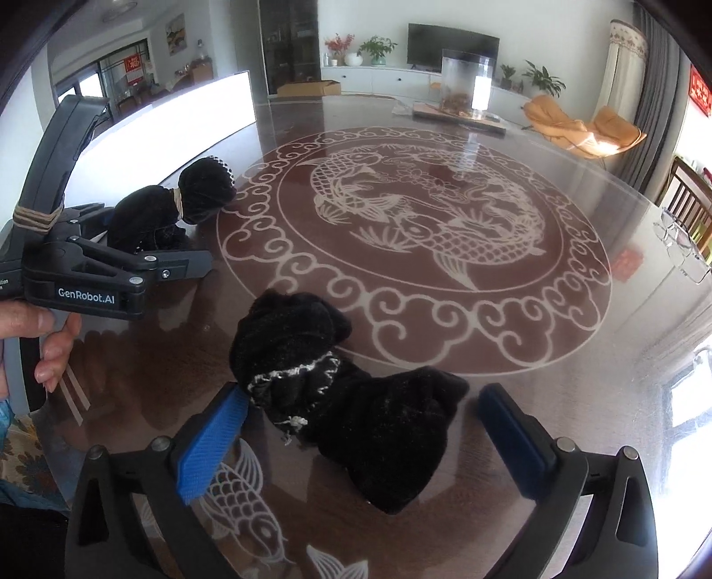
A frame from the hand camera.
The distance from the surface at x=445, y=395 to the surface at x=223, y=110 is 46.1 centimeters.
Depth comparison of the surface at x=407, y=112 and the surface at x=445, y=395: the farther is the surface at x=407, y=112.
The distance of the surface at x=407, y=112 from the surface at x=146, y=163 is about 39.8 centimeters.
